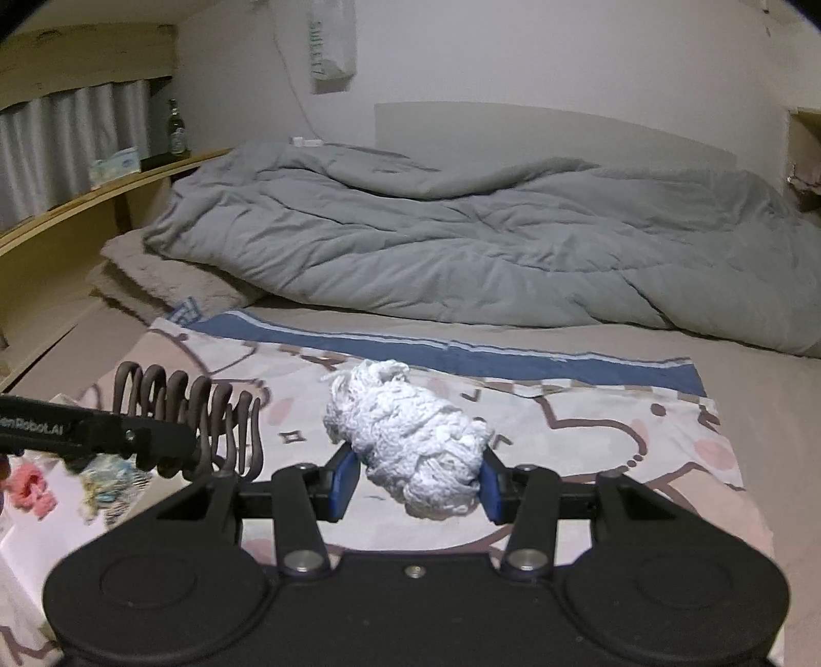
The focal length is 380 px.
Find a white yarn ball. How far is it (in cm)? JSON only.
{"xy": [420, 448], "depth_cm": 12.2}
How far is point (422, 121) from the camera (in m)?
0.987
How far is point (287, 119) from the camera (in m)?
1.056
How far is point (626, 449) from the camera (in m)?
0.393
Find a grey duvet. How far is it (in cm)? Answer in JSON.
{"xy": [557, 241], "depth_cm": 66.9}
